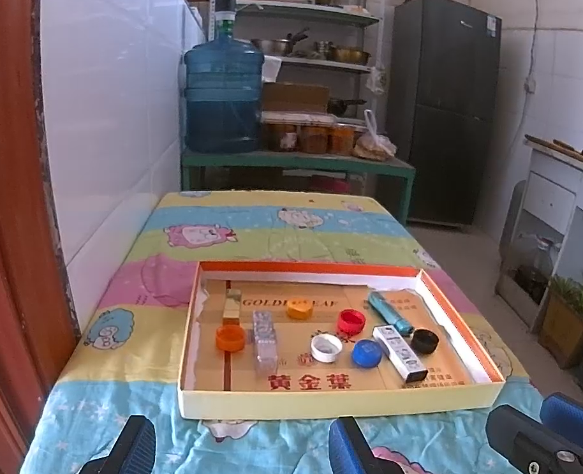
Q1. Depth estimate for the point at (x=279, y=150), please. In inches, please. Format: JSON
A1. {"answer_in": 54}

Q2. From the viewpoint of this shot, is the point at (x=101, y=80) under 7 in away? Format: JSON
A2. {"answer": false}

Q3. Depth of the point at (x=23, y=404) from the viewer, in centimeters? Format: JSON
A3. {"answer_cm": 30}

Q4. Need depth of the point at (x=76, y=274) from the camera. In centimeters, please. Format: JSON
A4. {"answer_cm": 38}

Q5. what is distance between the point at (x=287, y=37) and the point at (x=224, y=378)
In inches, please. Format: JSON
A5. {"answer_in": 96}

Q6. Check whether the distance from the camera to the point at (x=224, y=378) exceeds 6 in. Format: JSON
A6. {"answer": true}

